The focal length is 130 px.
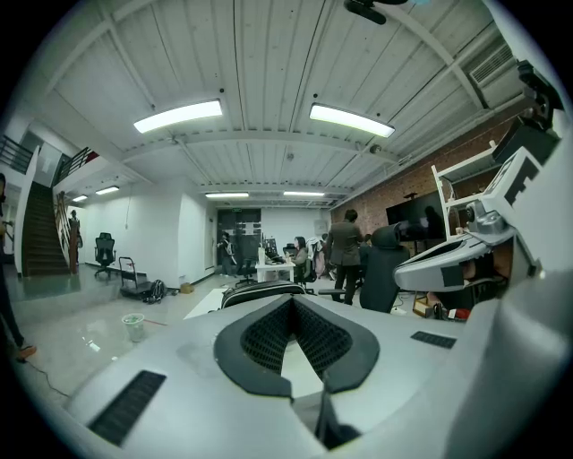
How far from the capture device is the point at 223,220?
4784 mm

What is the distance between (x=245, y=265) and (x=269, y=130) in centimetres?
307.7

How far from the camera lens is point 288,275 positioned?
2.38 m

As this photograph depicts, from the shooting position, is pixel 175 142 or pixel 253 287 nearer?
pixel 253 287

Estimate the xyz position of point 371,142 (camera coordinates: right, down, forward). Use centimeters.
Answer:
(138.1, -146.2, 184.2)

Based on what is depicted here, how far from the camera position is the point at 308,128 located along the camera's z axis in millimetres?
1841

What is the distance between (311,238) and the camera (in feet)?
8.12

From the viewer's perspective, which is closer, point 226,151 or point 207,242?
point 226,151

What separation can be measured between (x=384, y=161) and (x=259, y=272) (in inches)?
137.38

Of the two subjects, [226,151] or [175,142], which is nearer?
[175,142]

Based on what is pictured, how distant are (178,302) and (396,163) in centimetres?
520.6

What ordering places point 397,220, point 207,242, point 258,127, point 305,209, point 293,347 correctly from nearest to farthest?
point 293,347
point 258,127
point 397,220
point 207,242
point 305,209

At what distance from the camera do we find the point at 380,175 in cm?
283.6

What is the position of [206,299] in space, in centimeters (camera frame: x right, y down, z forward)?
(-44.8, 38.1, 61.8)

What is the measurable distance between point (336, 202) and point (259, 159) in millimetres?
3380

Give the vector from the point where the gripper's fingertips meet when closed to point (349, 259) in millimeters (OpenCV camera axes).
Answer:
(799, 346, 1584)

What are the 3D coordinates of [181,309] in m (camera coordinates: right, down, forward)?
(-1.828, 1.360, 1.730)

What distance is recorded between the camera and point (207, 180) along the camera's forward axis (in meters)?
3.24

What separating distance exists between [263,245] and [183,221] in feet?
7.49

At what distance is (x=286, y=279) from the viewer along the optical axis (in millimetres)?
2289

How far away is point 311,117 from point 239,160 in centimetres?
187.2

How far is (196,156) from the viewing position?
222.8 centimetres

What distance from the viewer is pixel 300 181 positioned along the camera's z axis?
3.75 metres

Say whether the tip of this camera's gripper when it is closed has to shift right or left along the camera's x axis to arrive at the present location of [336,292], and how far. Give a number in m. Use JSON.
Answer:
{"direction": "right", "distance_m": 0.389}

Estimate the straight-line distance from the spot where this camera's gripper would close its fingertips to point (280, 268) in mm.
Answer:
1891

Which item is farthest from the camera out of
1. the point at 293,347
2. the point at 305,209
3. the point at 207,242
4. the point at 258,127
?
the point at 305,209

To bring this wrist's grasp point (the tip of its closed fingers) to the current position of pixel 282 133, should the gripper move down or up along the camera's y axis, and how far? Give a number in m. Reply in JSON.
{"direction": "up", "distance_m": 1.584}
